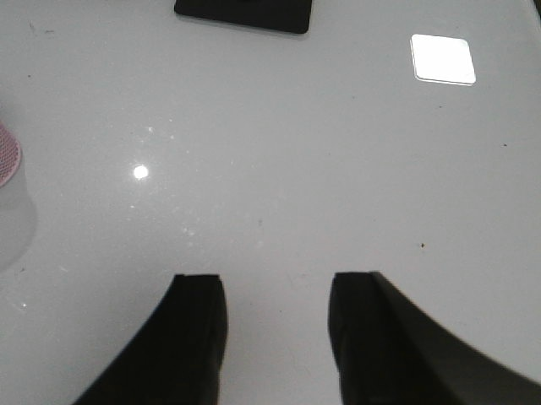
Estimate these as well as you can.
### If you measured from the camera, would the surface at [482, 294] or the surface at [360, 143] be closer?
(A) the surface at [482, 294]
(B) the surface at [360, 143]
(A) the surface at [482, 294]

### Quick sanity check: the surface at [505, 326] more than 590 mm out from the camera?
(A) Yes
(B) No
(B) No

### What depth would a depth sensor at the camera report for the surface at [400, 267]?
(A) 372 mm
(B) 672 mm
(A) 372 mm

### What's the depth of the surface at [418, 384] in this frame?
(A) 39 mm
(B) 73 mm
(B) 73 mm

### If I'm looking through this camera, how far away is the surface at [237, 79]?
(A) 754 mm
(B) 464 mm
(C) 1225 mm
(B) 464 mm

